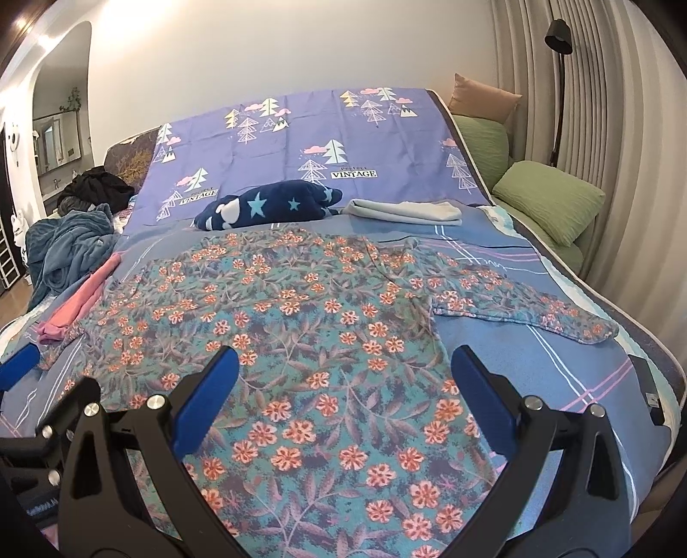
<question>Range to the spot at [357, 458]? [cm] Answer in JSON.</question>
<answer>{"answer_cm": 14.6}</answer>
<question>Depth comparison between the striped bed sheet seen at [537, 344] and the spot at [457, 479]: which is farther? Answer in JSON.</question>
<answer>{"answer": "striped bed sheet seen at [537, 344]"}</answer>
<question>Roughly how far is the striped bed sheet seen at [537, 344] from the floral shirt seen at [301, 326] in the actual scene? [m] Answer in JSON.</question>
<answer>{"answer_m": 0.268}</answer>
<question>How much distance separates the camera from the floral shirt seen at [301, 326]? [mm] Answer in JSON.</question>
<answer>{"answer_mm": 260}</answer>
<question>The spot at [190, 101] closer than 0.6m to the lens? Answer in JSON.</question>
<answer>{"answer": false}</answer>
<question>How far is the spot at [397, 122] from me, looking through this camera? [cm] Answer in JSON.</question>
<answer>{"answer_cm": 105.6}</answer>
